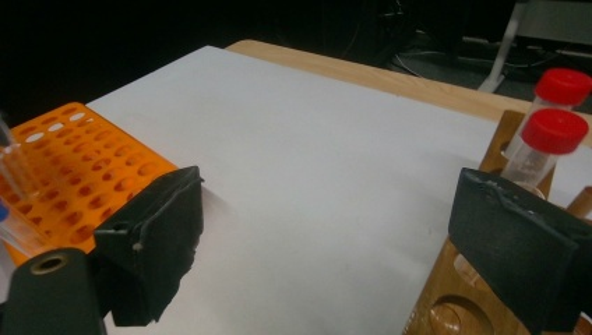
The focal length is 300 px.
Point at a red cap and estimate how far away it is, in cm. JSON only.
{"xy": [556, 129], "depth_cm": 12.7}
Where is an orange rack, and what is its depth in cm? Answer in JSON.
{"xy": [95, 166], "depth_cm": 27.8}
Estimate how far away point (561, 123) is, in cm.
12.9
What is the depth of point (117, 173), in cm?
26.4
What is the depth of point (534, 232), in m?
0.063
